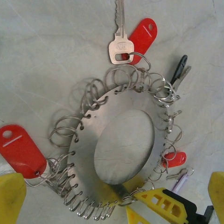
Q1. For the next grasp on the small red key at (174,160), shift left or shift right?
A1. right

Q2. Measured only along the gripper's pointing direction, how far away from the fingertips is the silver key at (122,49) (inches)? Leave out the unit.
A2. 4.1

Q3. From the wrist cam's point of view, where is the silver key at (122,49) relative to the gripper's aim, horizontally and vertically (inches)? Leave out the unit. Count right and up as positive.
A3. 0.2, 2.0

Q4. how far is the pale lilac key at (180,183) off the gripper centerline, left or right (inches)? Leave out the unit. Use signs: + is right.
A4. 4.2

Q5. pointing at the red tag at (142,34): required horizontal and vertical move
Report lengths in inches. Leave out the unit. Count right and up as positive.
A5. 1.0, 2.5

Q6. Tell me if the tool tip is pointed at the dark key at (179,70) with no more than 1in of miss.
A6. no

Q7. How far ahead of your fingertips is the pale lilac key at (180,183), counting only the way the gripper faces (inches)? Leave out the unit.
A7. 5.9

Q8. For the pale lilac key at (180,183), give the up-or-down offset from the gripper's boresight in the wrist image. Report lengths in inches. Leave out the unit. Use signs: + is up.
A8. -6.4

